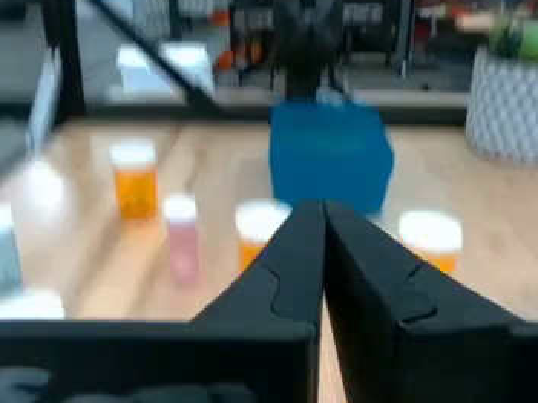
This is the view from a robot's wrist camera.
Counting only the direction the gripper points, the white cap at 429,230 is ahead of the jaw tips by 20.8 cm.
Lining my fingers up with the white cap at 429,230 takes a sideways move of 10.1 cm right.
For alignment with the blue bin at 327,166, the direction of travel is right.
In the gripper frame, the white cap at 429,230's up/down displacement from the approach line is 13.2 cm down.
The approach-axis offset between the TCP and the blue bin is 33.7 cm.
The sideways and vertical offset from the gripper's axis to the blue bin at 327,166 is 4.2 cm right and 14.1 cm down.
